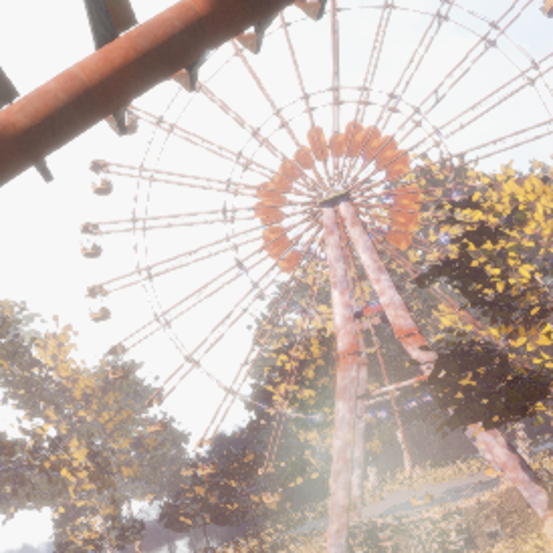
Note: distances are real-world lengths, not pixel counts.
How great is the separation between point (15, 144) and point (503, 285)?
32837 millimetres

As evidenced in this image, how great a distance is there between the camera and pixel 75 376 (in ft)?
234

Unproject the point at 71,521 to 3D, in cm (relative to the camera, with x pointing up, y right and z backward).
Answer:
(-2971, -2474, -7306)

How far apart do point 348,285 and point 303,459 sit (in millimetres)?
16229

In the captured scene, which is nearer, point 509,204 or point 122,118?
point 122,118

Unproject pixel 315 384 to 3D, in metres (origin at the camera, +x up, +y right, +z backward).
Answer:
(-10.12, 3.56, -57.71)

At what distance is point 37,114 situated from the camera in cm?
423

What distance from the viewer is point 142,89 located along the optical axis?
4.58 meters

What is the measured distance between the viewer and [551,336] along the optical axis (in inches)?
1081

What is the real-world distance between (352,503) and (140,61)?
4555cm

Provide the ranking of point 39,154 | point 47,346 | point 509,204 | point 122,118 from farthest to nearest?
point 47,346 → point 509,204 → point 122,118 → point 39,154

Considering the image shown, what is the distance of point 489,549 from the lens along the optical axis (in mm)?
39083

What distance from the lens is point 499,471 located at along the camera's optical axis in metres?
44.0

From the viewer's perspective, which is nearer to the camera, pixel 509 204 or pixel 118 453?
pixel 509 204

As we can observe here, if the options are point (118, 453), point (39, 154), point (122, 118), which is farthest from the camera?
point (118, 453)

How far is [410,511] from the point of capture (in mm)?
65719

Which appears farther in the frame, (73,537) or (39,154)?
(73,537)

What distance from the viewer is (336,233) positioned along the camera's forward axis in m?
48.8

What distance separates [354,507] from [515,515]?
36.1 ft

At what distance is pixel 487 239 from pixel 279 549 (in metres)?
47.3

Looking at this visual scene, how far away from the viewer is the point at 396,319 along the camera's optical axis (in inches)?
1771

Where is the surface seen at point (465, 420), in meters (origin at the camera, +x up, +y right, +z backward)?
(-7.63, 9.74, -32.69)

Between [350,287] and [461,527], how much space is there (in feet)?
66.1
